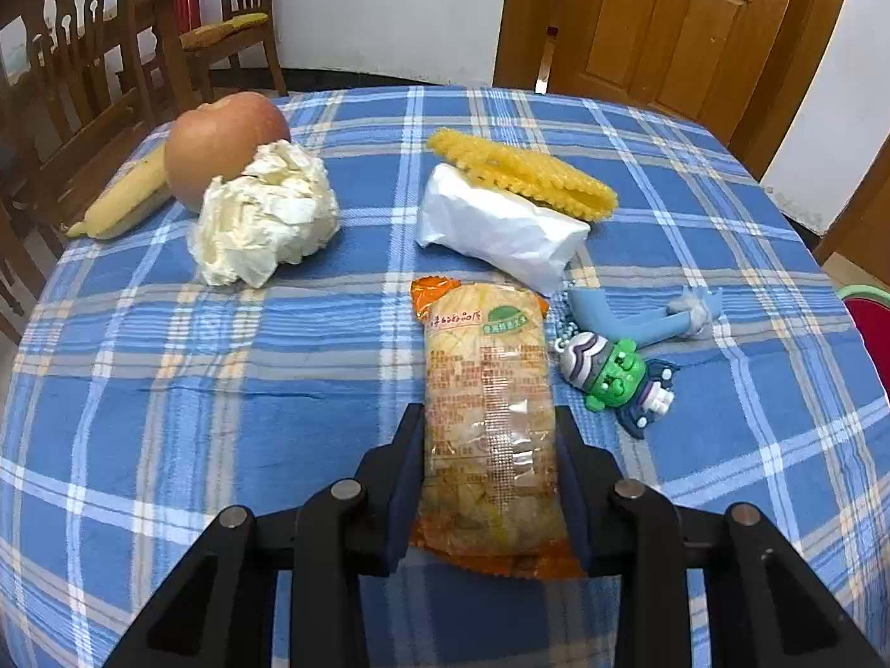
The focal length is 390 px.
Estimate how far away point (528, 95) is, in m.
0.298
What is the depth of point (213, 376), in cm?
12.5
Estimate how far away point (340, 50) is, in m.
1.245
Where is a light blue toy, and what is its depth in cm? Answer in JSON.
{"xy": [639, 318], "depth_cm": 15.8}
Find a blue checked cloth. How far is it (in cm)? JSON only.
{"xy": [243, 404], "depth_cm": 12.1}
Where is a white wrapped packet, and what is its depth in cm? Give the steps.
Pixel: (498, 228)
Edge pixels: (420, 199), (568, 262)
Span in pixels = sqrt((568 - 420)^2 + (262 - 199)^2) = 161 px
Actual span: about 6.8 cm
Distance = focal length * actual span / span in pixels = 390 * 6.8 / 161 = 16.5 cm
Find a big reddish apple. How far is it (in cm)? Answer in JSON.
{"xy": [221, 139], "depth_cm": 13.8}
